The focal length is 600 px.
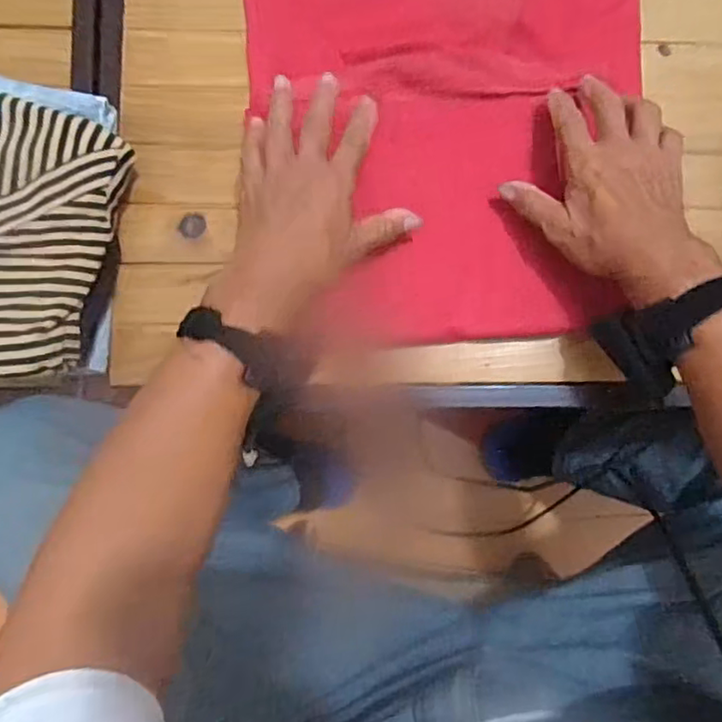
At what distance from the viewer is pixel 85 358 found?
0.477 meters

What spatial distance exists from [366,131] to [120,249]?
221mm

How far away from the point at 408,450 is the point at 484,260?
1.571 feet

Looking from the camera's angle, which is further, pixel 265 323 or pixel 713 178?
pixel 713 178

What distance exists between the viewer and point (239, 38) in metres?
0.511

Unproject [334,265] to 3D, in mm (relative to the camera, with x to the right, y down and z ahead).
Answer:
(-16, -67, 421)

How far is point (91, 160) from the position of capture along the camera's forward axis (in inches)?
18.38

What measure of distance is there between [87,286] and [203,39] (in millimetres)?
233

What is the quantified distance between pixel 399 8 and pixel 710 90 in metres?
0.290

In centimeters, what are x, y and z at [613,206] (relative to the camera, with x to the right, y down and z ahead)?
(17.9, -10.9, 40.3)

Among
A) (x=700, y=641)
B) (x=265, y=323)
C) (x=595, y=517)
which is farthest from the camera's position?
(x=595, y=517)

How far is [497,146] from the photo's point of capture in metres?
0.498

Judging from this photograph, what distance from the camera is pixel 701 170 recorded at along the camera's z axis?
515mm

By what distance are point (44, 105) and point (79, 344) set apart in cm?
18.3

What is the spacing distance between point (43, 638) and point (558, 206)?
410 mm

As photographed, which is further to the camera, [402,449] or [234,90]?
[402,449]

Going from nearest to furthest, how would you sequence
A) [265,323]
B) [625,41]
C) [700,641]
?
1. [265,323]
2. [700,641]
3. [625,41]

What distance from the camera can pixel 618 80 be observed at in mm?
507

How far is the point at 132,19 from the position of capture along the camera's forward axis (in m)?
0.514

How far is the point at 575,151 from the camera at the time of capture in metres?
0.427

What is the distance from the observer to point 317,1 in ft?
1.674

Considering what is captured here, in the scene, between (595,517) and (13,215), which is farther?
(595,517)

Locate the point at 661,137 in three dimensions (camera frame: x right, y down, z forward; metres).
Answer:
(0.230, -0.170, 0.431)
